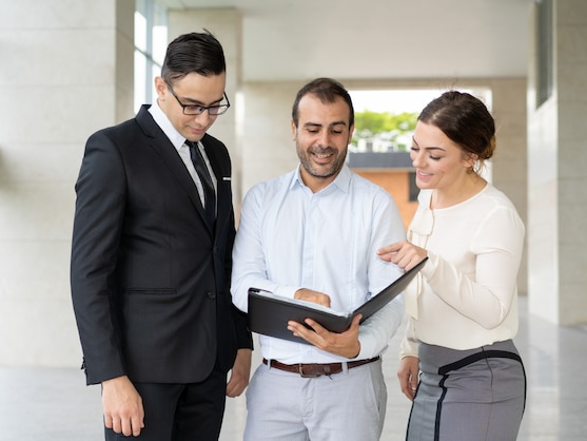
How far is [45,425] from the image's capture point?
6.46m

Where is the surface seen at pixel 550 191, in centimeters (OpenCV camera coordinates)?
(446, -50, 1398)

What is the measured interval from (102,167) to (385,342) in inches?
41.9

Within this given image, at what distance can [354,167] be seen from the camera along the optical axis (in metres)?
30.6

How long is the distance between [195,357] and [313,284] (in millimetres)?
476

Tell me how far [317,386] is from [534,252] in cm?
1369

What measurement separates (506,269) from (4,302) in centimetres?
841

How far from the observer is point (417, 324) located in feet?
9.10

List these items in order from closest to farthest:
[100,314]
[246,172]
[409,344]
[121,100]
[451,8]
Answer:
[100,314]
[409,344]
[121,100]
[451,8]
[246,172]

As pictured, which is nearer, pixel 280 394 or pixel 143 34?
pixel 280 394

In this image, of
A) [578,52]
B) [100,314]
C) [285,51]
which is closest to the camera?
[100,314]

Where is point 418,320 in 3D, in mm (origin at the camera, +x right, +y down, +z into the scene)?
(429, 341, 2762)

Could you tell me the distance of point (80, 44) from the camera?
31.9 ft

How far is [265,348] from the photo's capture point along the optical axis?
2.73 meters

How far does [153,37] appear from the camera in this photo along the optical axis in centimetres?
1445

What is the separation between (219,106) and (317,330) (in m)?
0.87

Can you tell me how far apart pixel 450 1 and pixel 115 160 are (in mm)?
14182

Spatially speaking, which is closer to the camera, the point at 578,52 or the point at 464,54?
the point at 578,52

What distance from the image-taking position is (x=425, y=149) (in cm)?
265

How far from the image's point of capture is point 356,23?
687 inches

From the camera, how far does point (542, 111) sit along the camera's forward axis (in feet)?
48.1

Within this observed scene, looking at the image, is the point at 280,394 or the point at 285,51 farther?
the point at 285,51

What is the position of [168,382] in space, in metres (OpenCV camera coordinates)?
(-0.42, 0.54, 2.70)
